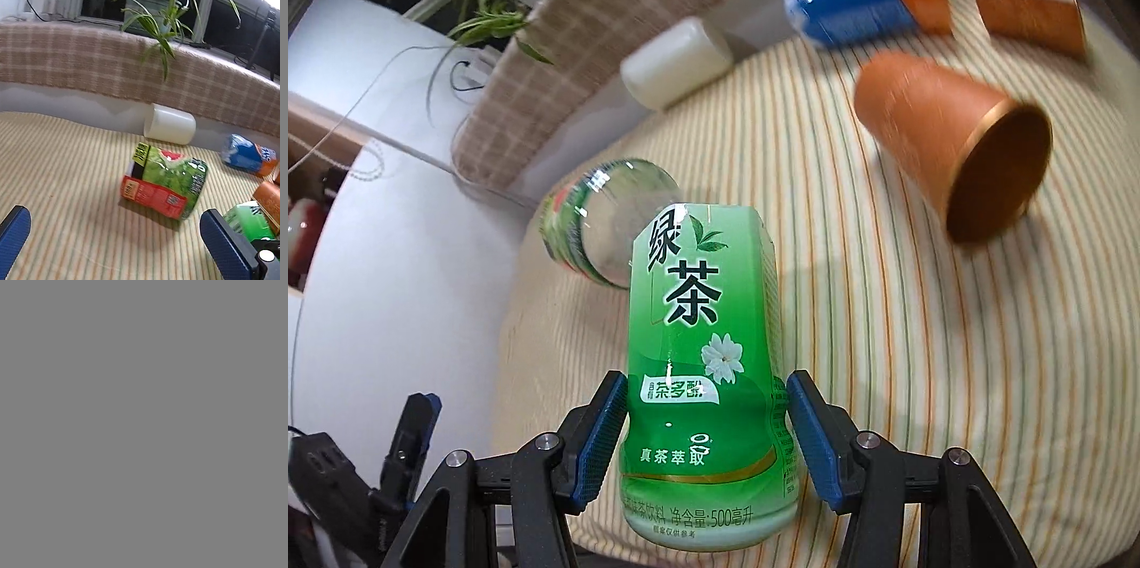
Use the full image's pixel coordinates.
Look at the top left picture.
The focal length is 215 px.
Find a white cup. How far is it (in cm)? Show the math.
Location: (170, 128)
Edges: (165, 142), (174, 109)
Size in pixels = sqrt((174 - 165)^2 + (142 - 109)^2) = 34 px
Real size ≈ 7.1 cm
Depth = focal length * real size / size in pixels = 215 * 7.1 / 34 = 44.9 cm
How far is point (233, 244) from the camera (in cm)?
7.4
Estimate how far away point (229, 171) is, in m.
0.402
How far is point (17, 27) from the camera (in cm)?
37.0
